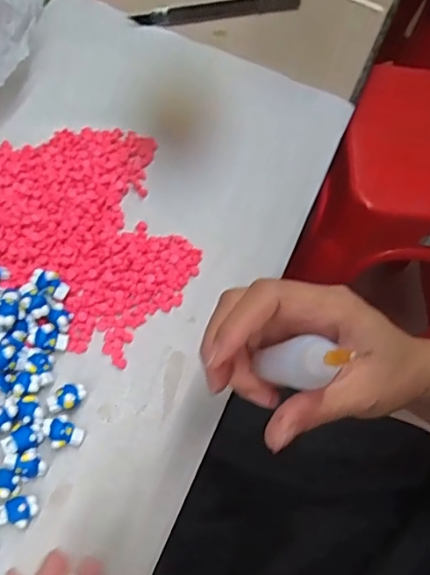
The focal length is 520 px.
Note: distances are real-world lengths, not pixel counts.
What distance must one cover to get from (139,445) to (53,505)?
2.23 inches

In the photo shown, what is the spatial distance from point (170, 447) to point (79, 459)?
0.167 feet

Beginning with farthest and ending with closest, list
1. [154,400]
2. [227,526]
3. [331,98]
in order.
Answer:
[331,98], [227,526], [154,400]

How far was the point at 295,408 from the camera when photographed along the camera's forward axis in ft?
0.721

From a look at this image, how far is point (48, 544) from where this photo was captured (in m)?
0.231

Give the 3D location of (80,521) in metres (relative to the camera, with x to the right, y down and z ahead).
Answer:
(-0.069, 0.121, 0.243)

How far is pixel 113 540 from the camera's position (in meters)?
0.243

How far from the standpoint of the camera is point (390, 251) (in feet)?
2.621

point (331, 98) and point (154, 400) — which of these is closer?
point (154, 400)

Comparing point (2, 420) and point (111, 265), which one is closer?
point (2, 420)

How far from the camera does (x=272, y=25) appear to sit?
492 mm

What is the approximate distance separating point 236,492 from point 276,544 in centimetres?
4.5

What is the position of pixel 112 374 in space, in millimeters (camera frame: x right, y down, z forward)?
(-60, 52, 291)

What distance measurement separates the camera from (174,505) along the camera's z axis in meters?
0.262

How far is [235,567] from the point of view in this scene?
0.342 meters

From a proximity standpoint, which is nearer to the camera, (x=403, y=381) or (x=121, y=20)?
(x=403, y=381)

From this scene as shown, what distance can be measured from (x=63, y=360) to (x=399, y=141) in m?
0.633

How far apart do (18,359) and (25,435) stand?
43 millimetres

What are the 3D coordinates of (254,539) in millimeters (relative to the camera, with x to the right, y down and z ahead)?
(27, 181, 352)

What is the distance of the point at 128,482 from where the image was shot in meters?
0.263

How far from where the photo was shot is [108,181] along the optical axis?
0.352 meters

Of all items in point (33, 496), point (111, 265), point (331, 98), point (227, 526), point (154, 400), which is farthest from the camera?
point (331, 98)

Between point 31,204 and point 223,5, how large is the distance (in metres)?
0.238
